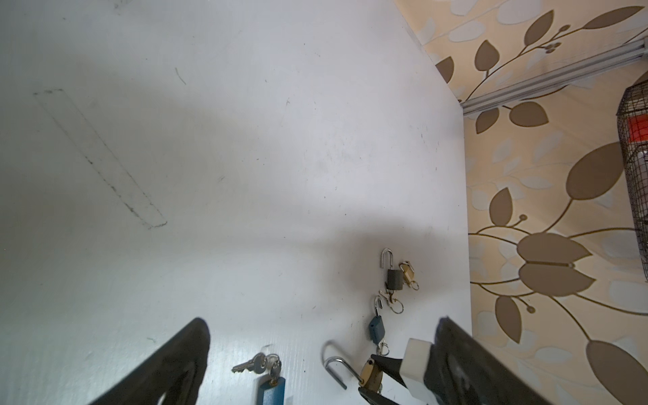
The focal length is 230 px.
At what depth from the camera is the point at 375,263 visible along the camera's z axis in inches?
13.06

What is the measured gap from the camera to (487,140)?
0.738 meters

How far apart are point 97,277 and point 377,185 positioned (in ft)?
1.037

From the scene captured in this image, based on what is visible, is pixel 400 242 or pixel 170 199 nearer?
pixel 170 199

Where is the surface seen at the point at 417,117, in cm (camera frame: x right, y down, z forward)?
(20.1, -16.8, 48.1)

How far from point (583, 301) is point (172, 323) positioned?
2.750 feet

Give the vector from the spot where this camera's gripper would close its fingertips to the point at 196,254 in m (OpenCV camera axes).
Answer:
(-0.095, -0.013, 0.077)

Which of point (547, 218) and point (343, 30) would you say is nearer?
point (343, 30)

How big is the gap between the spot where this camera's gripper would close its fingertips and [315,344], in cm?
17.5

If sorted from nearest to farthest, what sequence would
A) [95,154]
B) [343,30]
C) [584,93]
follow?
1. [95,154]
2. [343,30]
3. [584,93]

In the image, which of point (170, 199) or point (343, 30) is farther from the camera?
point (343, 30)

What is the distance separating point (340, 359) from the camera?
0.264 meters

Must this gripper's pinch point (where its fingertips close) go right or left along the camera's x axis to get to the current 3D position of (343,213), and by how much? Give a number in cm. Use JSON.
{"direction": "right", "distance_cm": 2.6}

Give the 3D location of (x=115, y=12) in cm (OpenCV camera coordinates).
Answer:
(-13.7, -11.7, 14.9)

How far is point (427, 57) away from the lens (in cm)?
54.8

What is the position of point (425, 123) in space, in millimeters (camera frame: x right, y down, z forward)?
(227, -165, 504)

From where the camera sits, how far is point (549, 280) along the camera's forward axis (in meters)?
0.588

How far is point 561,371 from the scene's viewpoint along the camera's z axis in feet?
1.794

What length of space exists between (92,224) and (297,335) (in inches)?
7.27

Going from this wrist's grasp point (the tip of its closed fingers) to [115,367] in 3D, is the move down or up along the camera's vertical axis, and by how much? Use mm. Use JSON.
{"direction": "down", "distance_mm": 42}

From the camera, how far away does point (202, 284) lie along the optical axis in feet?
0.564

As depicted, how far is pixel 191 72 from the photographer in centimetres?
17.8

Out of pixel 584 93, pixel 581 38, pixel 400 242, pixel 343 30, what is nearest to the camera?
pixel 343 30

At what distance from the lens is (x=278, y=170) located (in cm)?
22.6

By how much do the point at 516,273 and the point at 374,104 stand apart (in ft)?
2.074

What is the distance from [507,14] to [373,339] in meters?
0.672

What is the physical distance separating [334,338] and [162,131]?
10.08 inches
